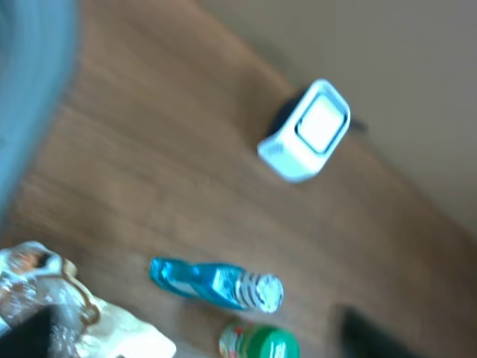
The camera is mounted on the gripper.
In the gripper's frame, the green-lidded jar sits relative to its pointing line, up or down, at 259 mm down.
Relative to the gripper, the green-lidded jar is on the right.
Compared with the jaws, the blue bottle is off to the right.
